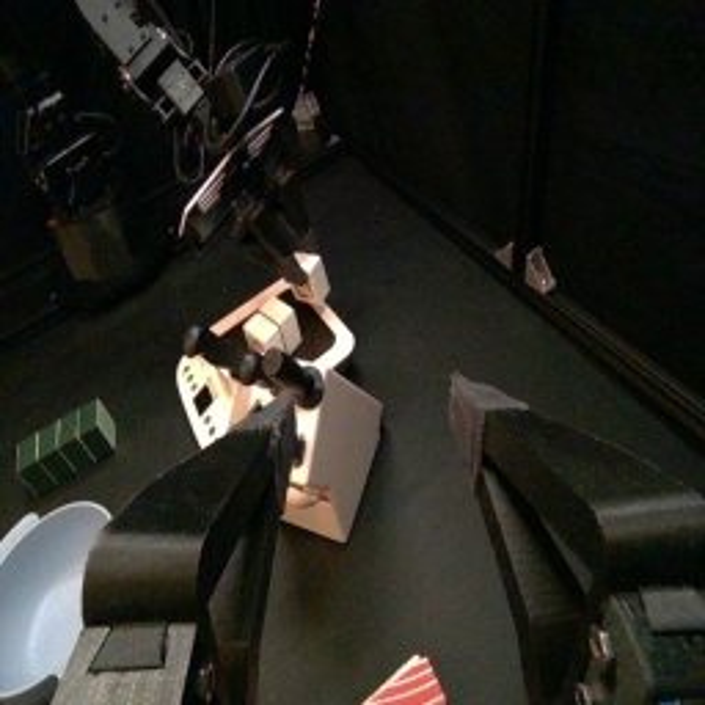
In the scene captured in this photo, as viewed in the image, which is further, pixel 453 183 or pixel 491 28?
pixel 453 183

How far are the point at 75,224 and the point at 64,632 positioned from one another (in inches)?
18.03

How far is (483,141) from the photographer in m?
0.501

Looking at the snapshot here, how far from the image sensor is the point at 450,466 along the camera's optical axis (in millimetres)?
405

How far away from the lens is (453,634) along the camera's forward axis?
0.324 meters

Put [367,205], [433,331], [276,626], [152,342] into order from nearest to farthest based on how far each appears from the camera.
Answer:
[276,626]
[433,331]
[152,342]
[367,205]

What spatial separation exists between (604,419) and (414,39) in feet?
1.333

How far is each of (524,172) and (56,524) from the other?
0.523 metres

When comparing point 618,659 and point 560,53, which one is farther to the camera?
point 560,53

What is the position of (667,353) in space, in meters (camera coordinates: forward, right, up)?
(0.387, 0.283, -0.002)

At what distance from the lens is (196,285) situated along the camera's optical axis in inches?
26.46

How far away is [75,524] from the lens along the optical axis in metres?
0.397

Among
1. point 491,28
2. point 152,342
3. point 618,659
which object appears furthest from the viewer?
point 152,342

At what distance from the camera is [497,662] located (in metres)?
0.308

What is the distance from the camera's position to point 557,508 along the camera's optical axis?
8.5 centimetres

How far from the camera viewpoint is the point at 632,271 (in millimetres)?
389

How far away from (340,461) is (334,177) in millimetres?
534

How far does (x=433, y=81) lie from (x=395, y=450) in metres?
0.352

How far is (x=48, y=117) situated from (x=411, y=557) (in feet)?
2.246

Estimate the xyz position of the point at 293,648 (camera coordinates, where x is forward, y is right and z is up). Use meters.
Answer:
(0.340, -0.049, -0.176)

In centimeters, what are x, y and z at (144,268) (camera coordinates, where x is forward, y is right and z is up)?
(68.9, -33.7, 9.9)

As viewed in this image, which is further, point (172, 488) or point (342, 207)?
point (342, 207)

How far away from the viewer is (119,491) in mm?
465
